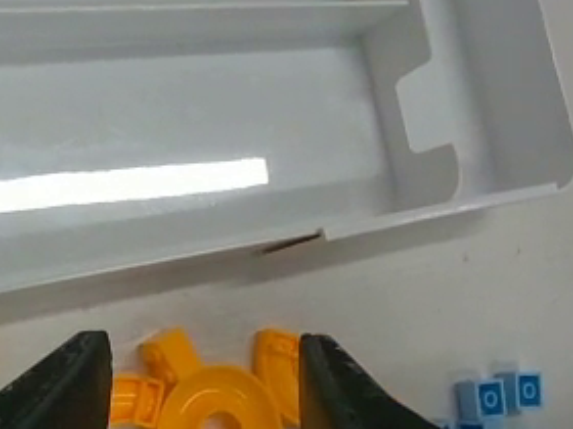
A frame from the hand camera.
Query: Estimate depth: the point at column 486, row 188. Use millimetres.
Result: 362 mm
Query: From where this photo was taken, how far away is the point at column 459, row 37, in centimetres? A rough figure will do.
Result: 37 cm
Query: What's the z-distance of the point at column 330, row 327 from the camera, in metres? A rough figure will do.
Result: 0.31 m
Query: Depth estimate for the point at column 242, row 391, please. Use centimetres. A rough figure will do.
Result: 27 cm
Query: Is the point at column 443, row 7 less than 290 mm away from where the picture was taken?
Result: no
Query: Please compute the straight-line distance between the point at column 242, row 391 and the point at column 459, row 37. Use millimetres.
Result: 194 mm
